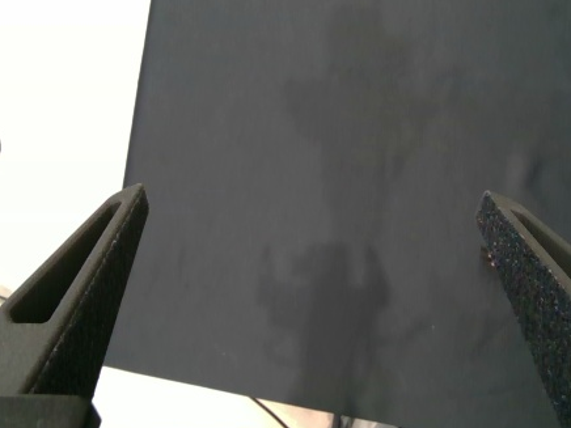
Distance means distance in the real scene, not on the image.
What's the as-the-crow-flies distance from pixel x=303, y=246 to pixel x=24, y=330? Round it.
Approx. 15 inches.
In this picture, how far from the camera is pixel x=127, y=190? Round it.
Approx. 5 inches.
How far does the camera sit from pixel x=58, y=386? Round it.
Approx. 3 inches.
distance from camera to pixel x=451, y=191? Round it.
Approx. 17 inches.
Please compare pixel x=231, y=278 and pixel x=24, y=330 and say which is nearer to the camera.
Pixel x=24, y=330.
